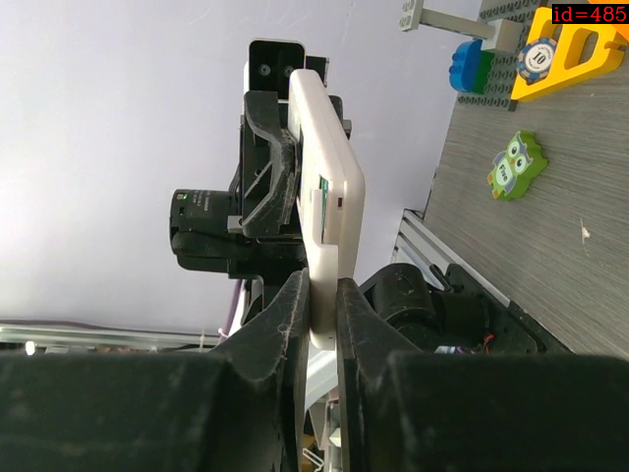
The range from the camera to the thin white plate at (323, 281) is 129 millimeters.
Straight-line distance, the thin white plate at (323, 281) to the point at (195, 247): 251 millimeters.
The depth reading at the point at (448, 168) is 628 millimeters.
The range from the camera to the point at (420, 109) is 702 millimeters.
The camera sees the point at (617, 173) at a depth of 339 millimeters.
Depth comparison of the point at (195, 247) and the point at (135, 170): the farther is the point at (135, 170).
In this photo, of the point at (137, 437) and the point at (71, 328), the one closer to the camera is the point at (137, 437).
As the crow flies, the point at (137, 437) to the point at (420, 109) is 733 millimeters.
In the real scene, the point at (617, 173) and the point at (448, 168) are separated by 297 millimeters, point to point.
